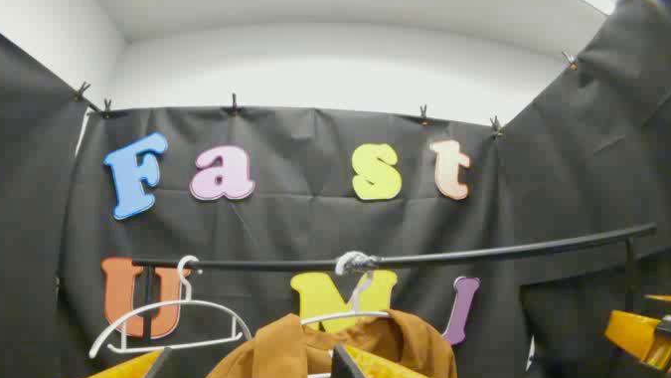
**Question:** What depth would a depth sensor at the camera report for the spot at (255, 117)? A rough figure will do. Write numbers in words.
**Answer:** one thousand one hundred fifty-nine millimetres

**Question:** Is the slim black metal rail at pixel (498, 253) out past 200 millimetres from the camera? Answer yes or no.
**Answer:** yes

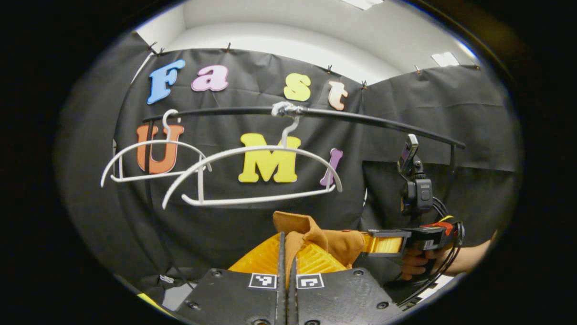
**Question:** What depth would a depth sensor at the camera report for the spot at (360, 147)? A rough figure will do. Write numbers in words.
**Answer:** eight hundred ninety-two millimetres

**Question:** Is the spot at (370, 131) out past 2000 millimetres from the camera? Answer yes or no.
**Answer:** no

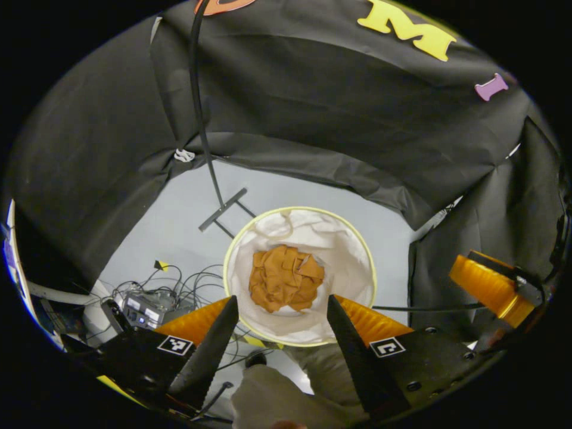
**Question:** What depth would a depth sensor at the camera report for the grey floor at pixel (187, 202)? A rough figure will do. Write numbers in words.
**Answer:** nine hundred thirty-five millimetres

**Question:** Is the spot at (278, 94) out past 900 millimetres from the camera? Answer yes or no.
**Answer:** no

